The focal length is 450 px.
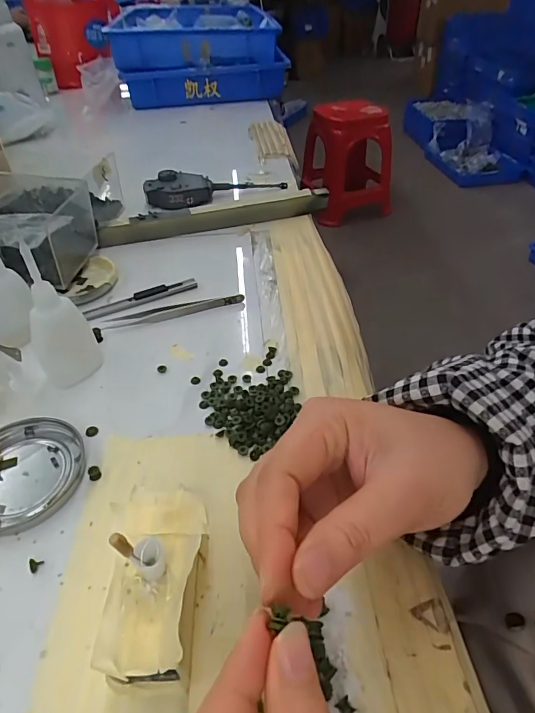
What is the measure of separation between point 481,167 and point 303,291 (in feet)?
8.428

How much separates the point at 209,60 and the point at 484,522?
1013 mm

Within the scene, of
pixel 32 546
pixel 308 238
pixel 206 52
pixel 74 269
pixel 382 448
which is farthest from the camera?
pixel 206 52

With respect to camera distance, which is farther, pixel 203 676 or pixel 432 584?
pixel 432 584

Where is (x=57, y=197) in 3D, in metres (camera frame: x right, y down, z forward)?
(-0.213, -0.162, 0.442)

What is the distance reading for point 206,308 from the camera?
0.409m

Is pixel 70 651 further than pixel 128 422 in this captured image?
No

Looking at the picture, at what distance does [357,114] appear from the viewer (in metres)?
1.951

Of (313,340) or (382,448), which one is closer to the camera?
(382,448)

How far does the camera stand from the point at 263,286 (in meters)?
0.439

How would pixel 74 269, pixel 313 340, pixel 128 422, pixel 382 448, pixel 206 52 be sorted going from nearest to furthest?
pixel 382 448
pixel 128 422
pixel 313 340
pixel 74 269
pixel 206 52

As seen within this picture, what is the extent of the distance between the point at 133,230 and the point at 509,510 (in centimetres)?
44.6

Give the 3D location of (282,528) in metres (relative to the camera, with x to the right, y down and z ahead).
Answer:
(0.005, 0.061, 0.160)

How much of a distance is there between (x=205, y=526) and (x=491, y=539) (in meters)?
0.133

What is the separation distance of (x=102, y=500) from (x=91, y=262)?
288 mm

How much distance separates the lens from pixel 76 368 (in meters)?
0.341

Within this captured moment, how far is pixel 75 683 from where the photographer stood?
0.205 metres

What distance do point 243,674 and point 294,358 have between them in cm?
24.2

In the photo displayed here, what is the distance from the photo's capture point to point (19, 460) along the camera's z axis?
0.292 meters

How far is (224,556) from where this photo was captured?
24.7 cm

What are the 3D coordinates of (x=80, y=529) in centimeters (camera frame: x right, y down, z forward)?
(-10.8, 10.0, 25.8)

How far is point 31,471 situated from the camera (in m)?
0.286

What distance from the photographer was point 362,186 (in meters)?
2.207
